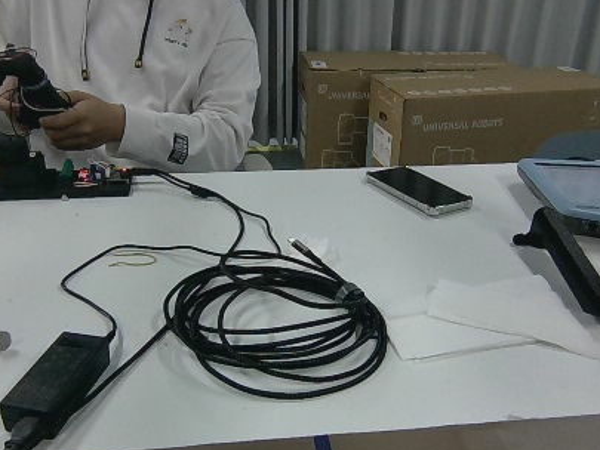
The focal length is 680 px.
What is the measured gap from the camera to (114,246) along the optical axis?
0.845 meters

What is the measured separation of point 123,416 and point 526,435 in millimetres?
322

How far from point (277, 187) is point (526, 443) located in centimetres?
64.3

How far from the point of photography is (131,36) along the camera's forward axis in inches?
52.95

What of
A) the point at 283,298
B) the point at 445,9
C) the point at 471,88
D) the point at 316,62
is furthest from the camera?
the point at 445,9

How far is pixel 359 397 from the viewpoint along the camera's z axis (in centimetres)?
59.7

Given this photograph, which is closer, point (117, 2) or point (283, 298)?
point (283, 298)

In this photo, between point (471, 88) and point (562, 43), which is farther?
point (562, 43)

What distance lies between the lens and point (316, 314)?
2.325 feet

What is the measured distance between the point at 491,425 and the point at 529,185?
2.035 feet

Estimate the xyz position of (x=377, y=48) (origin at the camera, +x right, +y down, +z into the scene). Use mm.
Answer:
(355, -814, 3189)

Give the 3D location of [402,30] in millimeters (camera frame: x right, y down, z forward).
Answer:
(470, -894, 3182)

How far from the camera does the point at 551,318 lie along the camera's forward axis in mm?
709

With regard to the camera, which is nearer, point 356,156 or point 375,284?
point 375,284

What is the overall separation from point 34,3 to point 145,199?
1.996 feet

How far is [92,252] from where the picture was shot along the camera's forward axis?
82.8 cm

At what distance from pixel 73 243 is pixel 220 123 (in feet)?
1.942

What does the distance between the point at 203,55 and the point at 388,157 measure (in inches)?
53.46

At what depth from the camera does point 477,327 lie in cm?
69.4

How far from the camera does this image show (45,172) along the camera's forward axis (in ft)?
3.263

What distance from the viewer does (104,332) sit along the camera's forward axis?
2.222 ft

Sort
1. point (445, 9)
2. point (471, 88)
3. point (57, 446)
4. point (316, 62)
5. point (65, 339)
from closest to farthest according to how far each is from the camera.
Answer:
point (57, 446)
point (65, 339)
point (471, 88)
point (316, 62)
point (445, 9)

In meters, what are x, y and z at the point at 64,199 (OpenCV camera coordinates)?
(-0.332, -0.036, 0.971)
